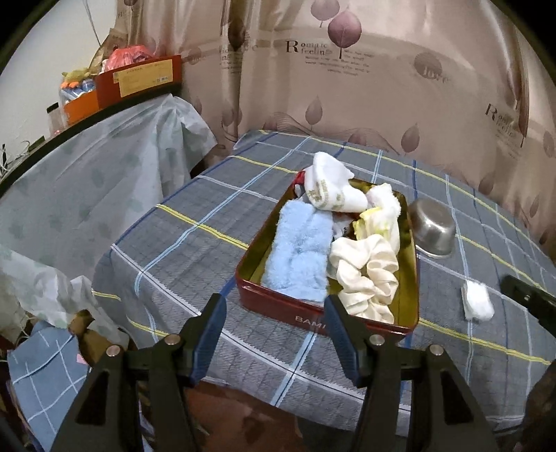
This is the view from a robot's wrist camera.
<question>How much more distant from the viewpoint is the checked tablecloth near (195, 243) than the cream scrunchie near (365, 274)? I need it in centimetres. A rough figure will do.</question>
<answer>About 8 cm.</answer>
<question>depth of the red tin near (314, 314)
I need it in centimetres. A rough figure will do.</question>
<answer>About 18 cm.</answer>
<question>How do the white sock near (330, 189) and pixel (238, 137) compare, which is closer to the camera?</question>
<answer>The white sock near (330, 189).</answer>
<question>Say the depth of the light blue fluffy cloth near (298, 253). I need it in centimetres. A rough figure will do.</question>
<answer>About 21 cm.</answer>
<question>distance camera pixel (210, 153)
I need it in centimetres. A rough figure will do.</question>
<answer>About 84 cm.</answer>
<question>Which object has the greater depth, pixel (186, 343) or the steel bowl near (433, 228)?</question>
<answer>The steel bowl near (433, 228).</answer>
